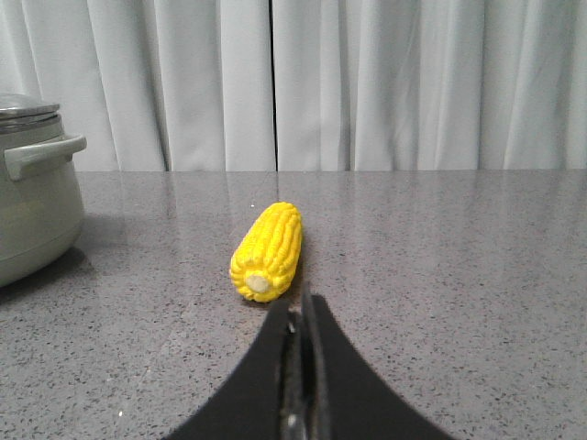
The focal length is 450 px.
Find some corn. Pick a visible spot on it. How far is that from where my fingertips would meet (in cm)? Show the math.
Where the fingertips would meet: pixel (302, 333), depth: about 11.7 cm
Corn: pixel (269, 250), depth: about 35.1 cm
Ahead = object depth - fingertip depth = 35.1 - 11.7 = 23.4 cm
Right of the fingertips: about -2.0 cm
Down from the fingertips: about 0.0 cm
Total distance = sqrt(ahead^2 + right^2 + down^2) = sqrt(23.4^2 + (-2.0)^2 + 0.0^2) = 23.5 cm
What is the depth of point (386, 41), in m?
0.697
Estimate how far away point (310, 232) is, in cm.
50.8
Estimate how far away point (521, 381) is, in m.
0.264
